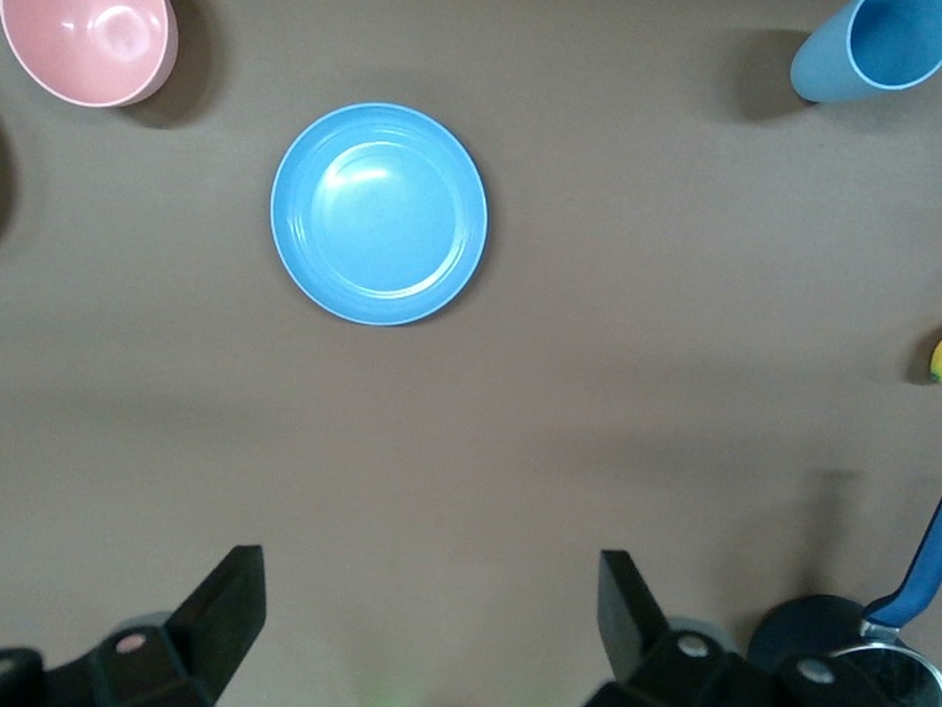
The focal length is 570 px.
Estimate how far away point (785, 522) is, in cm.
60.8
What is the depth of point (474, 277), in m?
0.555
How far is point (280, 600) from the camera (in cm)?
64.1
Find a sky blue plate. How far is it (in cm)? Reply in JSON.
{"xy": [379, 214], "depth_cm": 53.7}
